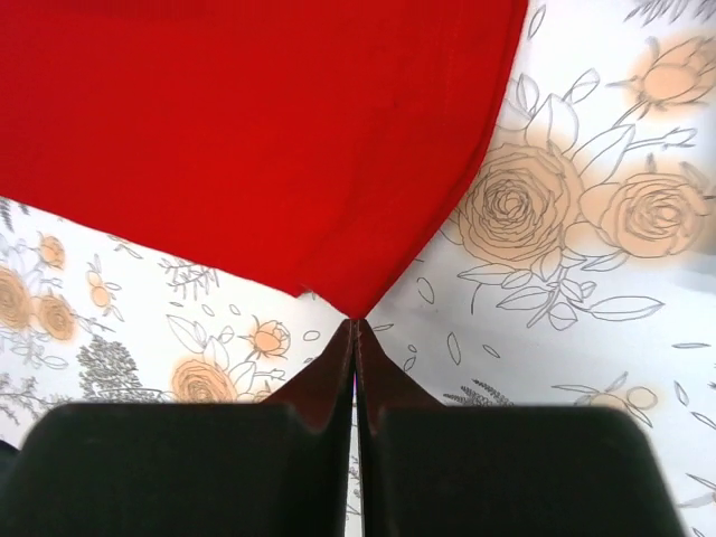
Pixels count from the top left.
Along the viewing direction, how far away is point (412, 311)? Report lengths in inches. Answer: 7
Are the camera and point (667, 153) separated by more than 10 inches? Answer: No.
Between point (665, 422) and point (680, 106), which is at greater depth? Answer: point (665, 422)
Please report the distance between the lens and point (563, 237). Report lengths in inches. Answer: 6
Could you check if point (279, 279) is closer to the camera than 3 inches? Answer: No.
Is point (366, 100) less than 10 inches away from where the picture was taken? Answer: Yes.
